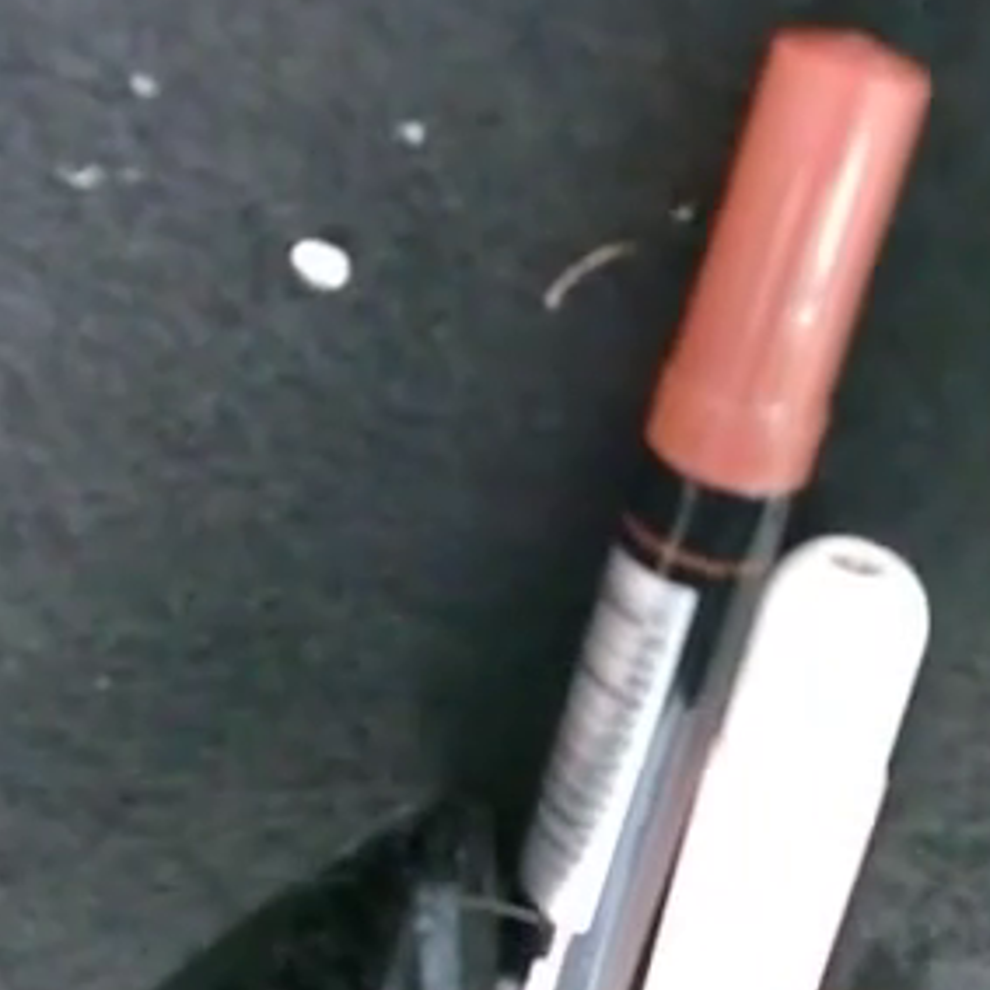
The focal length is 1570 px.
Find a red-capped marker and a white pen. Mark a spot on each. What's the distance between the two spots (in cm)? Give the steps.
Red-capped marker: at (757, 358), depth: about 10.3 cm
White pen: at (785, 813), depth: about 11.9 cm
Offset in the image plane: about 3.2 cm
Depth offset = 11.9 - 10.3 = 1.6 cm
Straight-line distance = sqrt(offset in the image plane^2 + depth offset^2) = sqrt(3.2^2 + 1.6^2) = 3.6 cm
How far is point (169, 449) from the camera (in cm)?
11.3
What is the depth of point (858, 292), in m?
0.104
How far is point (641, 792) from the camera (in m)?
0.118
